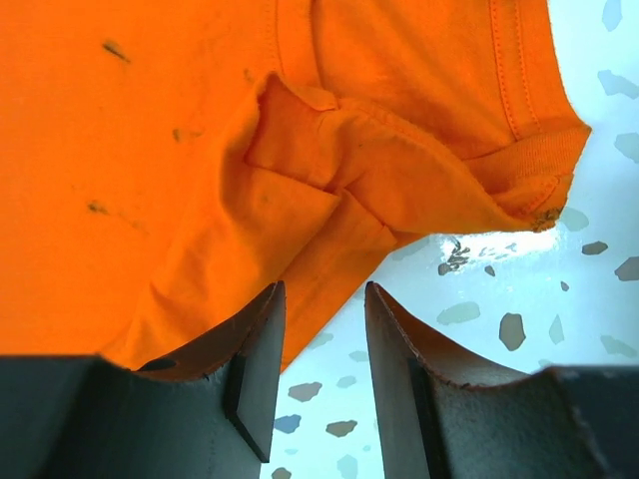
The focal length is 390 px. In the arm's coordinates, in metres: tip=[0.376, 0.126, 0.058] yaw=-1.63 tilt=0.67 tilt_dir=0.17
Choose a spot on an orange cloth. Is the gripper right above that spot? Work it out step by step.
Orange cloth: at (212, 109)
Going straight down, the gripper lands at: (338, 266)
Gap right in the picture ≈ -0.061 m
Gap up in the picture ≈ 0.072 m
Picture right, in the arm's axes = (cos(yaw), sin(yaw)) = (cos(-1.63), sin(-1.63)) = (-0.059, -0.998)
Picture up, in the arm's axes = (-sin(yaw), cos(yaw)) = (0.998, -0.059)
Move = gap right * picture right + gap up * picture up = -0.061 * (-0.059, -0.998) + 0.072 * (0.998, -0.059) = (0.075, 0.057) m
Target = tip + move = (0.376, 0.126) + (0.075, 0.057) = (0.451, 0.183) m
Length of the move = sqrt(0.075^2 + 0.057^2) = 0.094 m
Lined up (within 0.02 m)? 0.094 >= 0.02, so no
